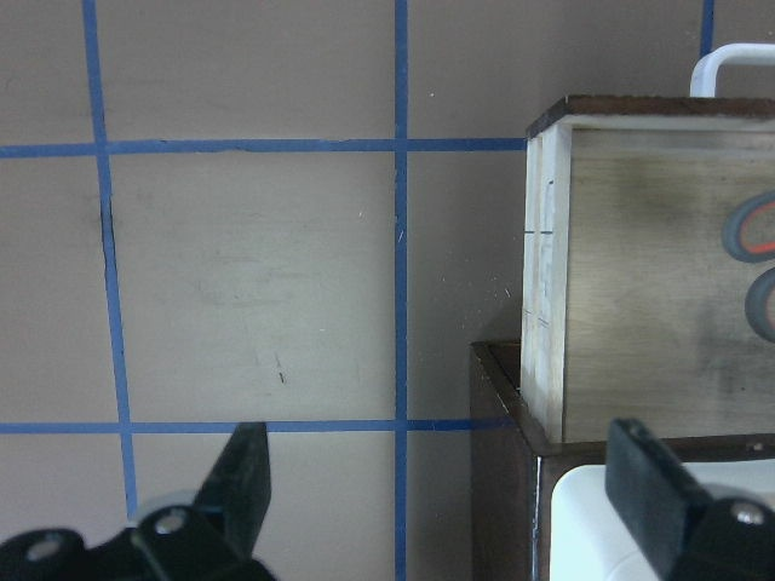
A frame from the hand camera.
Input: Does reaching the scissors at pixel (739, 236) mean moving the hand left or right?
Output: Should be right.
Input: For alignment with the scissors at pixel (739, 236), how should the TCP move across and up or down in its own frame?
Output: Shift 18.9 cm right and 3.2 cm up.
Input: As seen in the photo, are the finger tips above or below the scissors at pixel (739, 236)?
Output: In the photo, the finger tips are below the scissors at pixel (739, 236).
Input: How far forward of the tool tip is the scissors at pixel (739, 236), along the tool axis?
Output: It's 19.3 cm.
